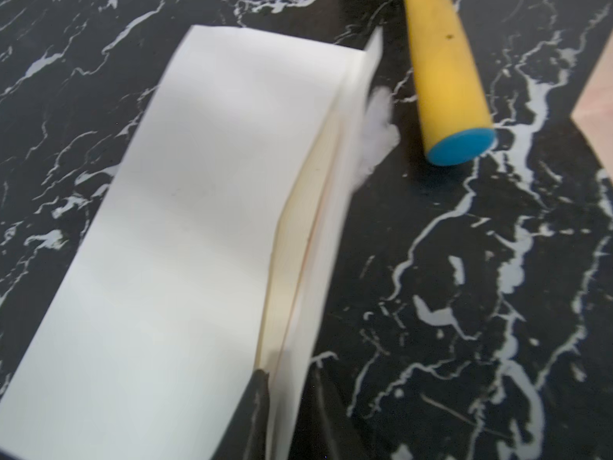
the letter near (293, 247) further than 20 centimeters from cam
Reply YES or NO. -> NO.
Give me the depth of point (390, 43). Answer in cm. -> Point (390, 43) sits about 15.7 centimeters away.
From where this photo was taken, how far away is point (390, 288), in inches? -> Depth: 4.3 inches.
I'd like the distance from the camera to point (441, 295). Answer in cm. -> Roughly 10.7 centimeters.
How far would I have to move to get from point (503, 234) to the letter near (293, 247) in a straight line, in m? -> About 0.089 meters apart.
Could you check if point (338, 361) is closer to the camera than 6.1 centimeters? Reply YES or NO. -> NO.
